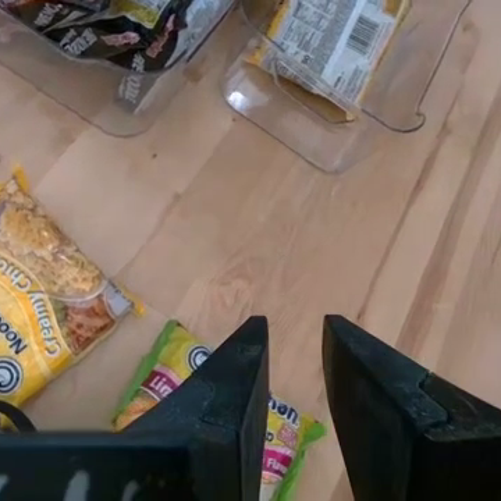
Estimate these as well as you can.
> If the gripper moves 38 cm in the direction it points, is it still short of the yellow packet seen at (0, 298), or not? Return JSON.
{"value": false}
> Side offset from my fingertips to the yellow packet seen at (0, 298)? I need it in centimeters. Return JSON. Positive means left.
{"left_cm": 17.6}
